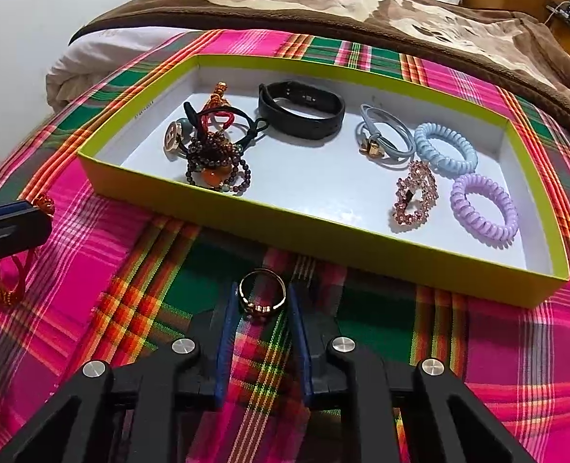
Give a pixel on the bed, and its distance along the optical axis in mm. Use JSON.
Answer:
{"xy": [358, 4], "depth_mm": 747}

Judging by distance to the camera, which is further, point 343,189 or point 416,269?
point 343,189

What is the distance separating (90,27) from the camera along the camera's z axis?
486mm

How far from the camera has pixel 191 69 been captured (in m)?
0.218

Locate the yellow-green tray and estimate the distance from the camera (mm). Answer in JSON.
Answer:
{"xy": [310, 229], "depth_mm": 119}

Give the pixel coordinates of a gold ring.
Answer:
[262, 292]

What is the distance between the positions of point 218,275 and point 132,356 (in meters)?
0.055

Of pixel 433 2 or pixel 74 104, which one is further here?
pixel 433 2

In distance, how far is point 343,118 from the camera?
198 mm

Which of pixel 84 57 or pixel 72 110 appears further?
pixel 84 57

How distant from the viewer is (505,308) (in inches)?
4.82

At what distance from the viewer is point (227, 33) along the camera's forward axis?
33.2 cm

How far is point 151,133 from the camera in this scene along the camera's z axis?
195 mm

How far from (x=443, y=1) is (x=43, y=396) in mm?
2511

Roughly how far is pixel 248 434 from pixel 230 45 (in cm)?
37.7

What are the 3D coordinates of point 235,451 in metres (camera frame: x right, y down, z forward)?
(-0.017, 0.084, 0.088)

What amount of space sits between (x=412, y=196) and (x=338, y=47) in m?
0.253

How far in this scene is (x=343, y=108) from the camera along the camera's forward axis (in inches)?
7.48

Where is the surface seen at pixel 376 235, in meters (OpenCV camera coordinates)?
(0.034, 0.002, 0.108)

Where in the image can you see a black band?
(303,109)

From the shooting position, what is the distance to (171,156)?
0.583 ft
